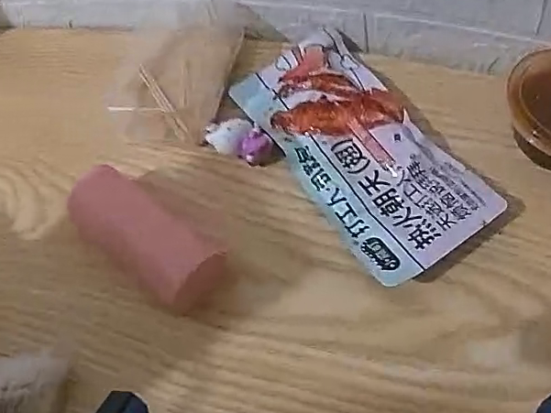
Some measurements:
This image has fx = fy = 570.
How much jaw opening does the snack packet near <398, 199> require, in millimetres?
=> 66 millimetres
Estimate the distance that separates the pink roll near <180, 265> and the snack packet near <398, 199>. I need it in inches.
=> 4.2 inches
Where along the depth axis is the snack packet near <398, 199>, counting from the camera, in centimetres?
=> 27.2 centimetres
